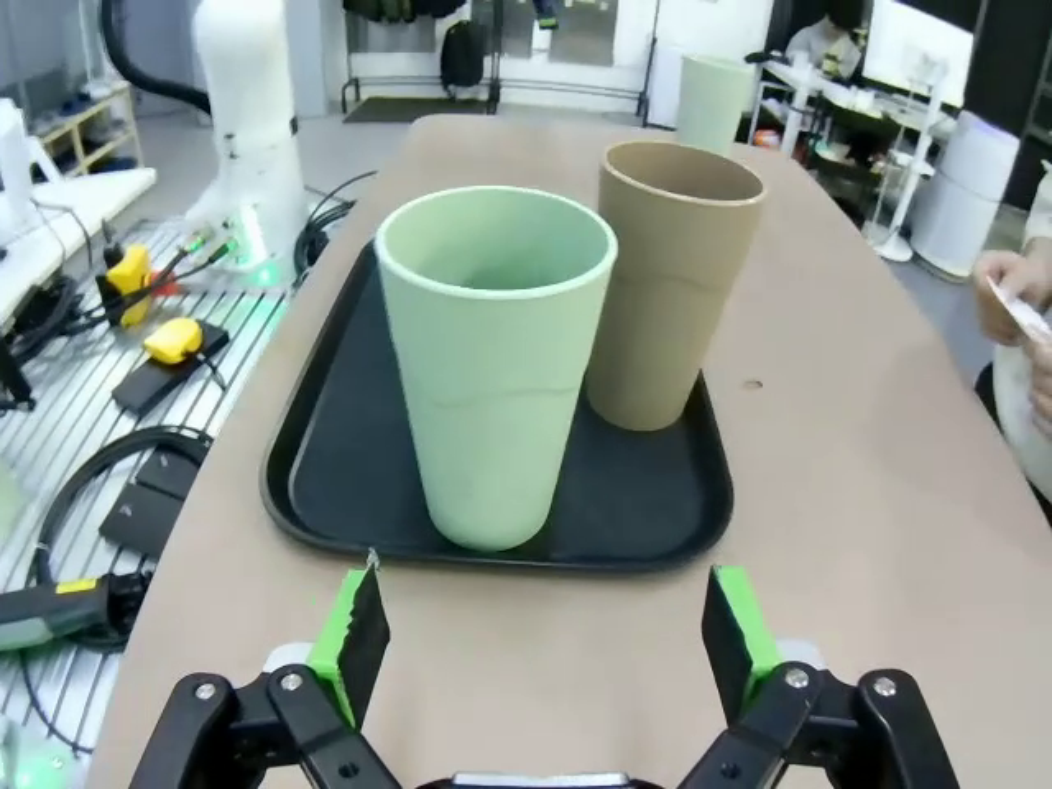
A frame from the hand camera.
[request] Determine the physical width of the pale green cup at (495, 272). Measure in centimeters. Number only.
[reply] 7.4
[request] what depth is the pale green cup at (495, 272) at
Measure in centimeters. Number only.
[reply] 25.8
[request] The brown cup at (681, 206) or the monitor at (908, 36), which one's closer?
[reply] brown cup
